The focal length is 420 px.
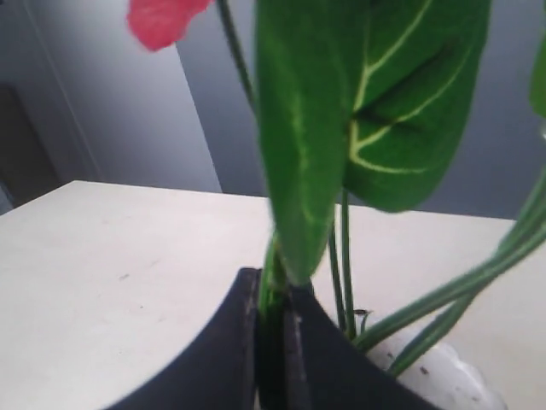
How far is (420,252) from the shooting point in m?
0.349

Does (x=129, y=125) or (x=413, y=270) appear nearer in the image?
(x=413, y=270)

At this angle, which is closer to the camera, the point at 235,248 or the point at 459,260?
the point at 459,260

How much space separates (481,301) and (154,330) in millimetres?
241

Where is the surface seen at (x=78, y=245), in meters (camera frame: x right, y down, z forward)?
(-0.226, 0.067, 0.493)

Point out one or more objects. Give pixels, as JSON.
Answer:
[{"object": "red flower", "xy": [162, 19]}]

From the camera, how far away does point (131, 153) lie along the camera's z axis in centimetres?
128.6

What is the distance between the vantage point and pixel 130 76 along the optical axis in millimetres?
1110

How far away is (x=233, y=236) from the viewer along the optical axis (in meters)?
0.434

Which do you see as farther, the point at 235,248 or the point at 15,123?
the point at 15,123

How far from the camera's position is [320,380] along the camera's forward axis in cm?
6.7

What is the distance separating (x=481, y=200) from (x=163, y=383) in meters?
0.744

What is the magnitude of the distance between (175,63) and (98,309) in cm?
74.8

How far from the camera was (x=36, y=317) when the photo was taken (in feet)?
1.259

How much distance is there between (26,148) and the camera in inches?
57.90

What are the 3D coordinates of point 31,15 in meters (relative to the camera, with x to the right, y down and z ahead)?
(-0.681, -0.485, 1.200)

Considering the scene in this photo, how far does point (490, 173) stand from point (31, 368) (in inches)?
26.16

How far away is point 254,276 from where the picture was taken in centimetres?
11.0
